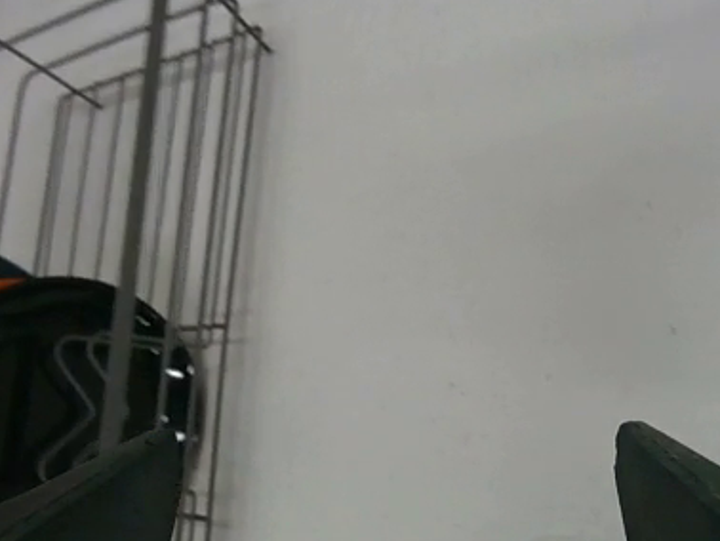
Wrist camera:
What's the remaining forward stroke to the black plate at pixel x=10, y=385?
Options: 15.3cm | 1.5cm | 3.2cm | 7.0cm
15.3cm
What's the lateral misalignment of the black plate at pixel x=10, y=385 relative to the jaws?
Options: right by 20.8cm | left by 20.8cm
left by 20.8cm
